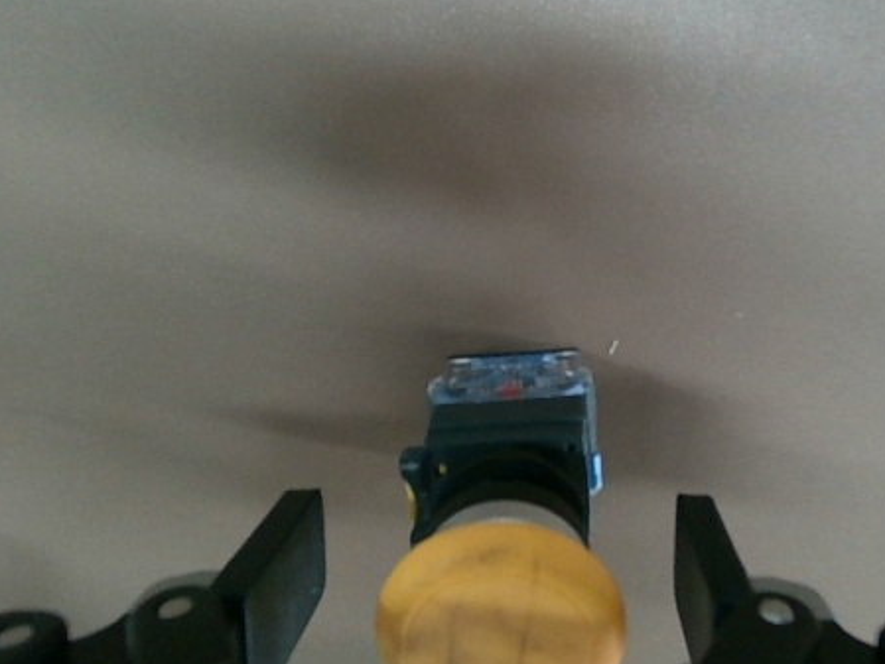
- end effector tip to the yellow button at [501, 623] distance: 51 millimeters
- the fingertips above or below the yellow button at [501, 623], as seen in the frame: above
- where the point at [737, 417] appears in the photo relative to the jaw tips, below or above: above
